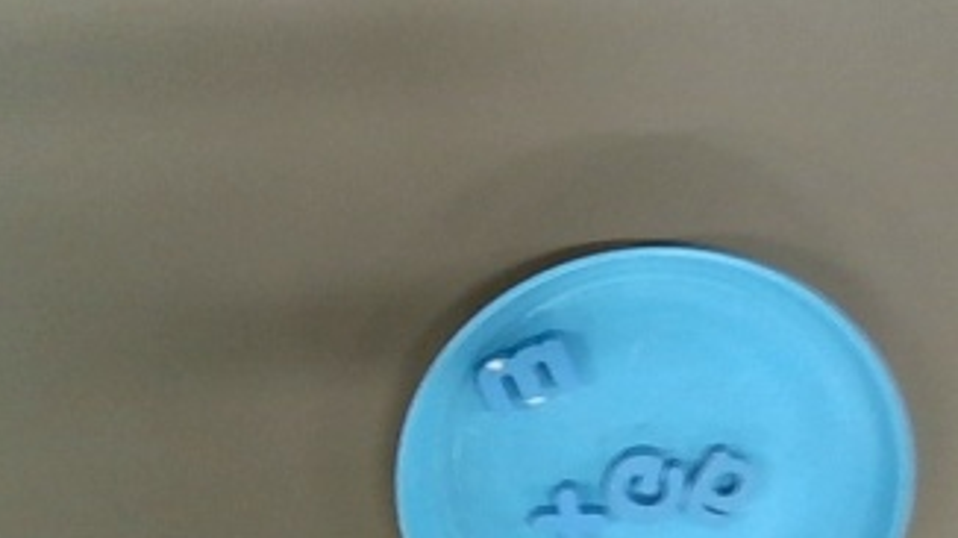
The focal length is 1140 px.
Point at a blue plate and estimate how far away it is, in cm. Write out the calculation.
Location: (656, 451)
Endpoints: (398, 476), (912, 476)
Span in pixels = 912 - 398 = 514 px
Physical span ~ 19.7 cm
Distance = focal length * physical span / span in pixels = 1140 * 19.7 / 514 = 43.7 cm
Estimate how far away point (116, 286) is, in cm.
42.8
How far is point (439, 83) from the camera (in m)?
0.411
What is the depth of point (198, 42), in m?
0.403
